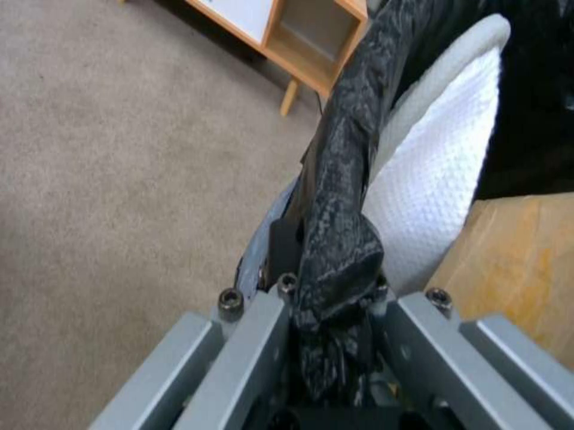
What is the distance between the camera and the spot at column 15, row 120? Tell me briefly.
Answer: Somewhere near 63.5 cm.
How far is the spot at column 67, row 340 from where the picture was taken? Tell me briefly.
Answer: Approximately 47.2 cm.
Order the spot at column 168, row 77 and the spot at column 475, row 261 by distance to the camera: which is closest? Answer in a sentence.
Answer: That's the spot at column 475, row 261.
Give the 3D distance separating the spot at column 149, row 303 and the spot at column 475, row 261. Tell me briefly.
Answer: Straight line: 56.3 cm.
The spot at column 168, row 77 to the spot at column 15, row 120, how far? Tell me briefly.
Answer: Approximately 42.4 cm.
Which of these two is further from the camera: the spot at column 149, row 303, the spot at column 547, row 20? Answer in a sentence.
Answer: The spot at column 149, row 303 is more distant.
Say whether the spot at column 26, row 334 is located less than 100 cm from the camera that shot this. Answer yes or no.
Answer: Yes.
